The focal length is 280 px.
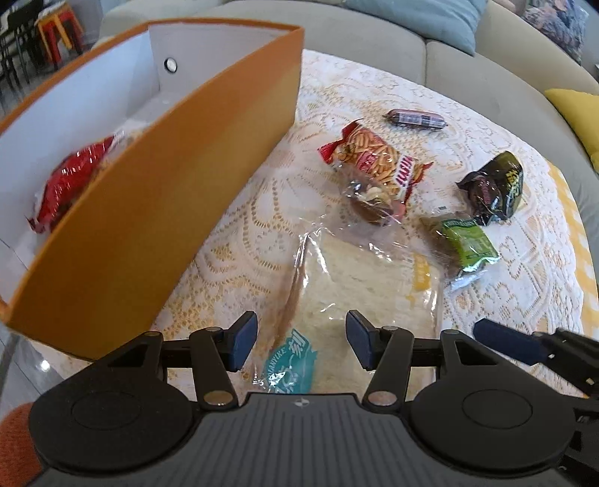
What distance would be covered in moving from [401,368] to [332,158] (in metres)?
0.191

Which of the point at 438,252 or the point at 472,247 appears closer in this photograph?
the point at 472,247

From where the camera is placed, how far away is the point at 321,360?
0.474 ft

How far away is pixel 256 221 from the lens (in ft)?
0.718

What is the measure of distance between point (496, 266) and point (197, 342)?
0.872 feet

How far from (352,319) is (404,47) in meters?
0.685

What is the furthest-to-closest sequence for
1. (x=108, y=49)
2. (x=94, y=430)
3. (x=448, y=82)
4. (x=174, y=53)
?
(x=448, y=82) → (x=174, y=53) → (x=108, y=49) → (x=94, y=430)

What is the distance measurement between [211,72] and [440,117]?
0.958ft

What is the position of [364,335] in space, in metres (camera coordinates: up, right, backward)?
(-0.034, 0.026, -0.106)

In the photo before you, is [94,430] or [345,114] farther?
[345,114]

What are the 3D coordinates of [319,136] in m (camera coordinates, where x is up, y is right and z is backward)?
(0.121, 0.021, -0.281)

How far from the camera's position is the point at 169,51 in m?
0.247

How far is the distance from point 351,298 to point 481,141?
34.9cm

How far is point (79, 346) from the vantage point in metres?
0.099

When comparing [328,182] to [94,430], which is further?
[328,182]

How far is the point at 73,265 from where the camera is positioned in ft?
0.282

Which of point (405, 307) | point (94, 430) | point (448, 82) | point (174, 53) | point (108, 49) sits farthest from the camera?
point (448, 82)

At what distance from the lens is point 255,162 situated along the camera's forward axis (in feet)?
0.769

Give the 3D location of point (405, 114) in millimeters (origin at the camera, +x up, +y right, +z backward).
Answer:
(164, 128, -294)

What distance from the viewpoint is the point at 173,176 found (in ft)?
0.438

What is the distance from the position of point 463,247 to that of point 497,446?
0.191m

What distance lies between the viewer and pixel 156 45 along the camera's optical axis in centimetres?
24.0

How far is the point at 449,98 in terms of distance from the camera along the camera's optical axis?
0.390 meters
